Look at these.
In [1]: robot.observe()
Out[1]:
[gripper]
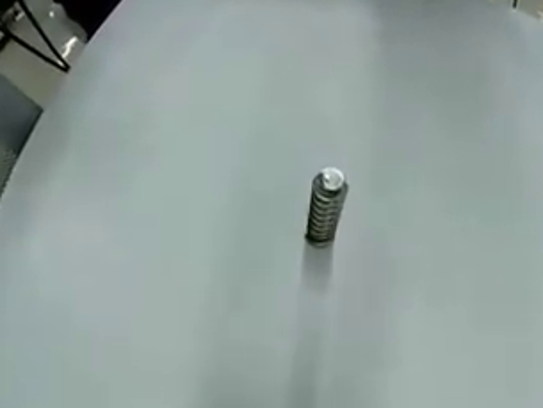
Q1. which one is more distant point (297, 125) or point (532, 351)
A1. point (297, 125)

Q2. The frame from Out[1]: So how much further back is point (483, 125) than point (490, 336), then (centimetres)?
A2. 8

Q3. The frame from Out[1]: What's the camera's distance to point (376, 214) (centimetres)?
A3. 22

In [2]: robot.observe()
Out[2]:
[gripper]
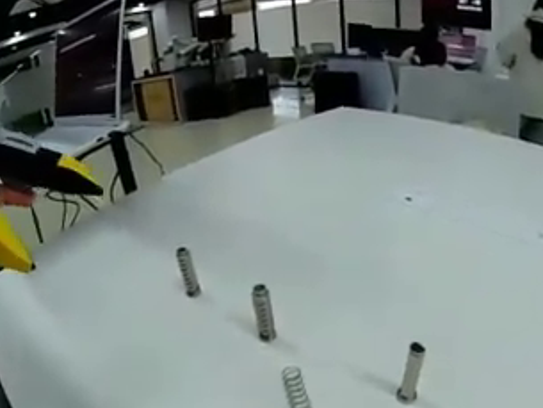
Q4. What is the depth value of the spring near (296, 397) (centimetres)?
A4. 27

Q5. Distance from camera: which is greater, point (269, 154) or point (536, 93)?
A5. point (536, 93)

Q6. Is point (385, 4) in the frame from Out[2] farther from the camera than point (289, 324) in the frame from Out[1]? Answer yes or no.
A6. Yes.

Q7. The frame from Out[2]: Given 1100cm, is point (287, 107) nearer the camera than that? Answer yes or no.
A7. Yes.

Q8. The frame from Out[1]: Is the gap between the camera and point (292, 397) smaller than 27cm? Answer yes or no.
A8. Yes.

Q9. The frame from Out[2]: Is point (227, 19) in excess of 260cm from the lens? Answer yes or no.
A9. Yes.

